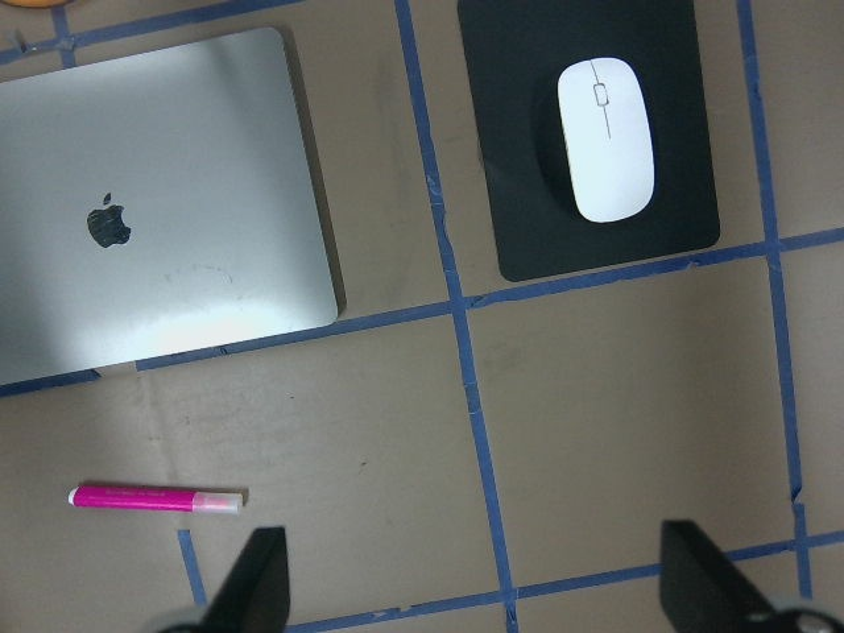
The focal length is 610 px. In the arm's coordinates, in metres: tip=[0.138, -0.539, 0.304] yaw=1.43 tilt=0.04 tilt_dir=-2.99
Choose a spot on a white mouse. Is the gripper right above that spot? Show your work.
White mouse: at (599, 92)
Going straight down, the gripper lands at: (446, 361)
Gap right in the image ≈ 0.108 m
Gap up in the image ≈ 0.188 m
Image right, in the arm's axes = (cos(yaw), sin(yaw)) = (cos(1.43), sin(1.43)) = (0.140, 0.990)
Image up, in the arm's axes = (-sin(yaw), cos(yaw)) = (-0.990, 0.140)
Move = gap right × image right + gap up × image up = 0.108 × (0.140, 0.990) + 0.188 × (-0.990, 0.140) = (-0.171, 0.133) m
Goal = tip + move = (0.138, -0.539) + (-0.171, 0.133) = (-0.033, -0.406) m
Length of the move = √((-0.171)² + 0.133²) = 0.217 m
Lined up (within 0.02 m)? 0.217 ≥ 0.02, so no
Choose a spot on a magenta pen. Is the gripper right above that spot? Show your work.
Magenta pen: at (168, 500)
Going straight down, the gripper lands at: (446, 361)
Gap right in the image ≈ -0.217 m
Gap up in the image ≈ -0.105 m
Image right, in the arm's axes = (cos(yaw), sin(yaw)) = (cos(1.43), sin(1.43)) = (0.140, 0.990)
Image up, in the arm's axes = (-sin(yaw), cos(yaw)) = (-0.990, 0.140)
Move = gap right × image right + gap up × image up = -0.217 × (0.140, 0.990) + (-0.105) × (-0.990, 0.140) = (0.074, -0.230) m
Goal = tip + move = (0.138, -0.539) + (0.074, -0.230) = (0.212, -0.769) m
Length of the move = √(0.074² + (-0.230)²) = 0.242 m
Lined up (within 0.02 m)? 0.242 ≥ 0.02, so no
